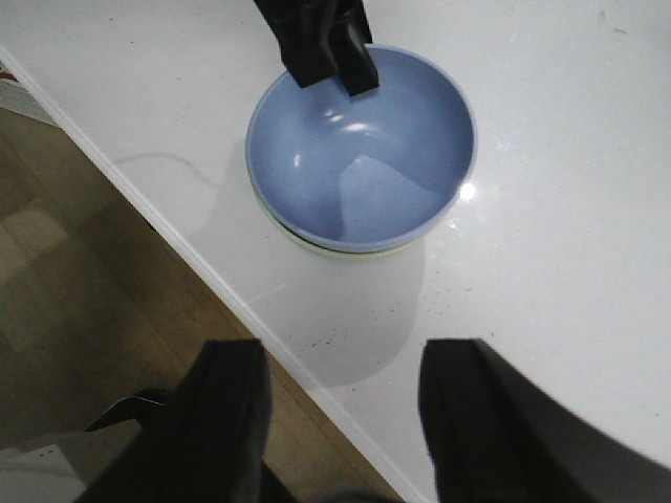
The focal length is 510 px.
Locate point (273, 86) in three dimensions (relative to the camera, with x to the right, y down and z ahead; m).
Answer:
(-0.037, -0.097, 0.328)

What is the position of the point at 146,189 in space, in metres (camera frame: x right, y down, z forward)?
(-0.142, -0.038, 0.396)

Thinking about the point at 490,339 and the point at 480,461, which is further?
the point at 490,339

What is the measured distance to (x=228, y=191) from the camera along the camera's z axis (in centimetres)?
39.4

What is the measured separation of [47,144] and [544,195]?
1459 mm

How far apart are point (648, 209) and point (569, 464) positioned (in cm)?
37.2

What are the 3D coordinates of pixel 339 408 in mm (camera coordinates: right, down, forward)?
(4, 107, 327)

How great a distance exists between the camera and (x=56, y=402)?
3.826 feet

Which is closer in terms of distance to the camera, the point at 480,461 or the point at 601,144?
the point at 480,461

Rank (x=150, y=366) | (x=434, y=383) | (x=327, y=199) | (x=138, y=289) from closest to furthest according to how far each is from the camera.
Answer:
(x=434, y=383), (x=327, y=199), (x=150, y=366), (x=138, y=289)

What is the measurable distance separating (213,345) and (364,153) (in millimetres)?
288

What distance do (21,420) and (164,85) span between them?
1.042 metres

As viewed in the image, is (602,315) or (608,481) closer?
(608,481)

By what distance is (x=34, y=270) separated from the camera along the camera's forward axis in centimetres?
130.2

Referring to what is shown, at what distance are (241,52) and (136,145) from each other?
0.123m

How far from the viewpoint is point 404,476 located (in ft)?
1.015

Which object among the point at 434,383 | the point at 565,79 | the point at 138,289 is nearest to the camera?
the point at 434,383

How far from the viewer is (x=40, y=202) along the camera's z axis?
4.545ft

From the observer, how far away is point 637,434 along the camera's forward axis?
1.034 feet

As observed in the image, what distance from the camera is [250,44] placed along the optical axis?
456 mm

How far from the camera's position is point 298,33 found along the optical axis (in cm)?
25.6

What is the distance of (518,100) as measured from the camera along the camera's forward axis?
1.395 feet

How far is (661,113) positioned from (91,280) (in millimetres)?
1242
